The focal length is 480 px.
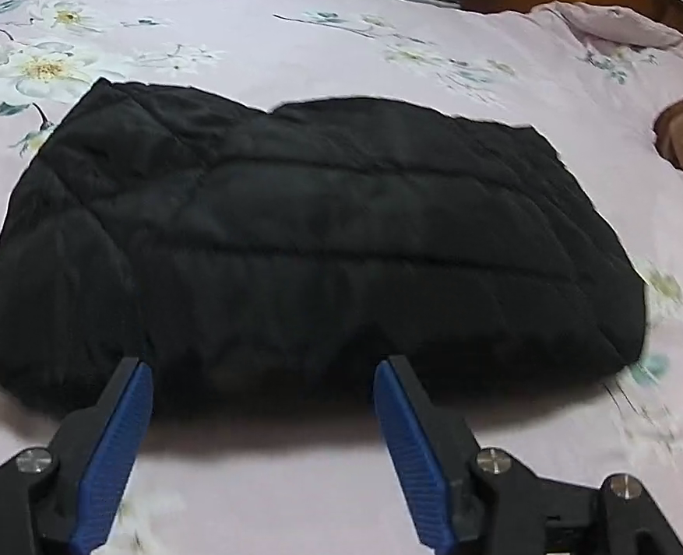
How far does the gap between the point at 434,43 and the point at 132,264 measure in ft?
2.837

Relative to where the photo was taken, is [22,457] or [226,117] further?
[226,117]

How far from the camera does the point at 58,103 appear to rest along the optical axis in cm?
42.4

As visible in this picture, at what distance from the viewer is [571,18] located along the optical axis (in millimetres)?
1176

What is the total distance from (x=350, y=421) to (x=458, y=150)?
0.215 m

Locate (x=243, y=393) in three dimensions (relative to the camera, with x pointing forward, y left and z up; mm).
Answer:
(234, 48, -59)

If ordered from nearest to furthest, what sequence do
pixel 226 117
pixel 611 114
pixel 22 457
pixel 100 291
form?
1. pixel 22 457
2. pixel 100 291
3. pixel 226 117
4. pixel 611 114

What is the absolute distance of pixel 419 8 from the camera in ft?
3.512

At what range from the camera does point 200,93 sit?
348 millimetres

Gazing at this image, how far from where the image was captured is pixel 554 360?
0.305 m

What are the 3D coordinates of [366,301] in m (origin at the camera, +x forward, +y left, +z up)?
(0.250, -0.013, -0.013)

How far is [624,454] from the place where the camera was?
0.334m

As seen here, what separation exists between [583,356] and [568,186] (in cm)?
17.0

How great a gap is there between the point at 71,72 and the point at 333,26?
0.510 metres

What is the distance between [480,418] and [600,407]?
133mm

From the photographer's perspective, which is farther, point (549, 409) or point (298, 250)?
point (549, 409)

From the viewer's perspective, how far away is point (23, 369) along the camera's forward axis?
199 millimetres

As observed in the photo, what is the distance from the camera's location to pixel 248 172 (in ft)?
0.921

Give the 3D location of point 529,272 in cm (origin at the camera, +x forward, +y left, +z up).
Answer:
(30.3, -12.6, 0.2)

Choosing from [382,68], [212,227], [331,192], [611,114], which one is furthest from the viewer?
[611,114]

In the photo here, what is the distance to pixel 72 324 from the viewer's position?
209mm

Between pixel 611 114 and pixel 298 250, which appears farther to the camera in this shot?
pixel 611 114

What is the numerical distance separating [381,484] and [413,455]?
7.94 inches
